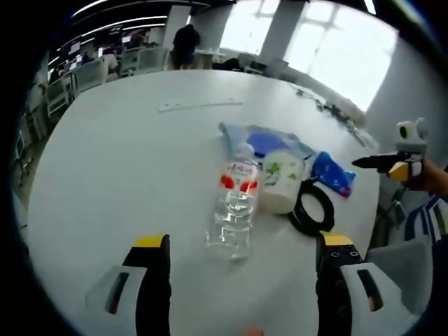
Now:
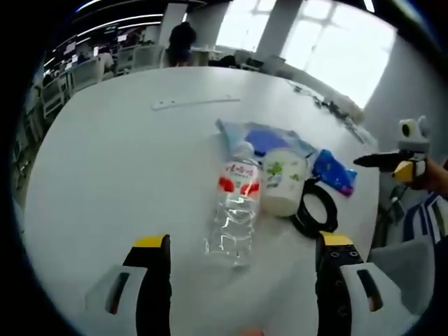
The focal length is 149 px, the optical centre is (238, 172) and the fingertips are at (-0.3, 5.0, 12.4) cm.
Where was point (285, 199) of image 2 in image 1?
[283, 196]
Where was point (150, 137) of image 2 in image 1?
[155, 138]
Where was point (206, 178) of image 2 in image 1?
[207, 178]
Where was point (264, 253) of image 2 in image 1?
[263, 248]
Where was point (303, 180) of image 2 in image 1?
[300, 179]
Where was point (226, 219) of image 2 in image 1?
[227, 213]
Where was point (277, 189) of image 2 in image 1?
[275, 187]
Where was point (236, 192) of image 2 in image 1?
[236, 189]
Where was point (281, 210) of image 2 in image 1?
[278, 207]
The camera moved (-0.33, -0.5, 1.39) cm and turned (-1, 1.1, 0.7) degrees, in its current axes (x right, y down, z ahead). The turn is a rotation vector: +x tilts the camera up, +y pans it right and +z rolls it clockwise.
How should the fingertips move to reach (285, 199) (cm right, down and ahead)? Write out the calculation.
Same point in image 1: (283, 196)
Lens distortion: small
Without the rotation = (283, 196) rotated by (1, -1.1, -0.7) degrees = (280, 193)
Parallax in y = 193 − 199 = -6 px, too small to triangulate
Depth by eye ≈ 16.9 cm
Right of the camera ≈ 5.7 cm
Down from the camera ≈ 3.1 cm
Offset = (right, down, depth) − fingertips = (5.7, 3.1, 16.9) − (-0.3, 5.0, 12.4) = (6.0, -1.9, 4.5) cm
Between the fingers? no
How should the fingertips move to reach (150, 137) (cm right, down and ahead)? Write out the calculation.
Same point in image 1: (155, 138)
Lens distortion: too large to triangulate
Depth by eye ≈ 24.7 cm
Right of the camera ≈ -17.1 cm
Down from the camera ≈ -6.9 cm
Offset = (right, down, depth) − fingertips = (-17.1, -6.9, 24.7) − (-0.3, 5.0, 12.4) = (-16.8, -11.9, 12.3) cm
Between the fingers? no
